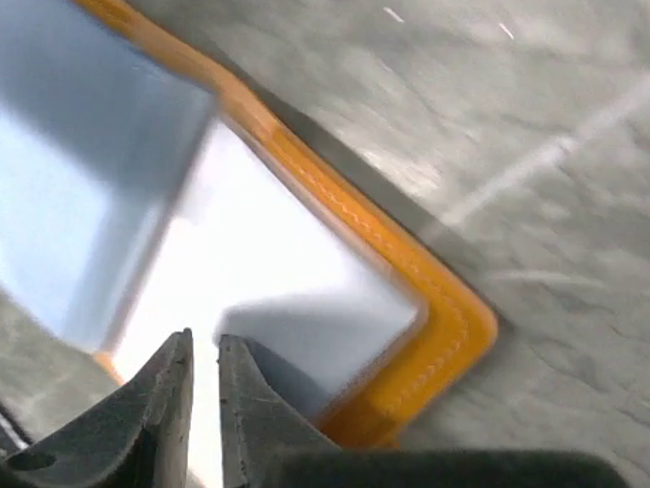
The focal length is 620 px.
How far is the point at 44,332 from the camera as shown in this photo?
0.203 meters

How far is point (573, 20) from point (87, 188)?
113 mm

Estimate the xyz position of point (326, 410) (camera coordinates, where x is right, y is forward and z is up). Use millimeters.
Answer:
(0, 138, -37)

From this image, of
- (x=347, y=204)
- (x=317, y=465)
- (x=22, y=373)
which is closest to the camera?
(x=317, y=465)

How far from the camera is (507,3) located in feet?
0.346

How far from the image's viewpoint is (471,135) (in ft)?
0.374

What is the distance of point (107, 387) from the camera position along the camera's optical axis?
0.192 m

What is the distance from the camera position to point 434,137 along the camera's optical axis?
117 millimetres

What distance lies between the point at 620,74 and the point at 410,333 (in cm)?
5.7

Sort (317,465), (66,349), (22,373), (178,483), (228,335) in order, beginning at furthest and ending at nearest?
1. (22,373)
2. (66,349)
3. (228,335)
4. (178,483)
5. (317,465)

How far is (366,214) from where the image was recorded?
12.6 centimetres

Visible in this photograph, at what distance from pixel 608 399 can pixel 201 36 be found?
0.353 feet

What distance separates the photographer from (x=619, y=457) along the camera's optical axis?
117mm

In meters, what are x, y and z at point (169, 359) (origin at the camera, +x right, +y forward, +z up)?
(-0.031, 0.118, -0.023)

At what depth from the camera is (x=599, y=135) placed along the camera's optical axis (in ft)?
0.343

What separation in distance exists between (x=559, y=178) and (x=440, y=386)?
0.151 feet

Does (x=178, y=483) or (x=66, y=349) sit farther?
(x=66, y=349)

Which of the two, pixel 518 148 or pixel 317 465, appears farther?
pixel 518 148

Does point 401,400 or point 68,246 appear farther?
point 68,246

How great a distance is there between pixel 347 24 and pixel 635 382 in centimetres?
8.1

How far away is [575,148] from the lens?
4.20 inches

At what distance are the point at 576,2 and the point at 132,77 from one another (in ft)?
0.297

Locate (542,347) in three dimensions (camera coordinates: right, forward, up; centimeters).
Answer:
(3.9, 11.8, -1.9)
